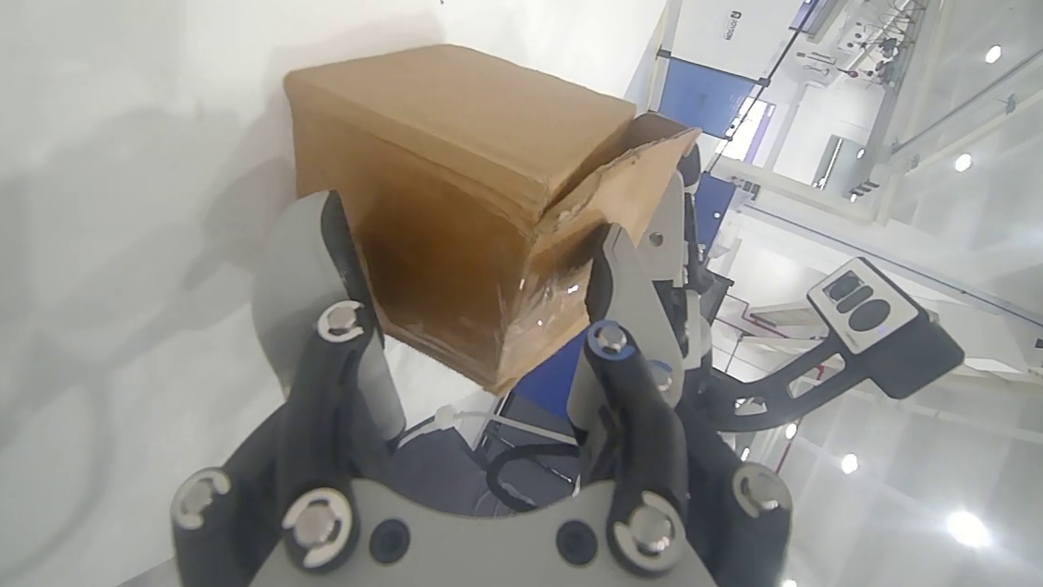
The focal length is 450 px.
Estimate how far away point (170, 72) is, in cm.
9.2
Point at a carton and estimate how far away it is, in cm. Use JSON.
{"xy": [461, 191], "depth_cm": 10.4}
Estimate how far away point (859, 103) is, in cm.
508.8
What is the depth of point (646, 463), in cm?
6.8
